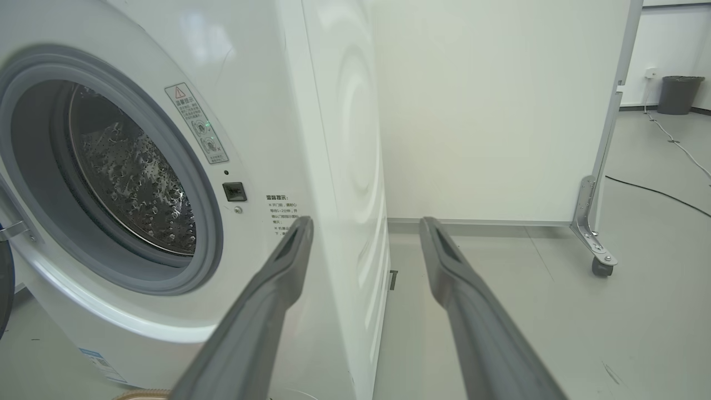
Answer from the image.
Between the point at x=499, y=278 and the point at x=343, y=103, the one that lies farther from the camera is the point at x=499, y=278.
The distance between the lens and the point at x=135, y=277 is 413 mm.
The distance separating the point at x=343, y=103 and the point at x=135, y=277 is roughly 406 mm.
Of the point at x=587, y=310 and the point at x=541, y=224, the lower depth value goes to the point at x=587, y=310.
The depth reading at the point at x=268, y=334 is 67 mm.
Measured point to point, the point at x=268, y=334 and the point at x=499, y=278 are 856 mm apart.
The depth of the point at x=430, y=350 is 615 mm.
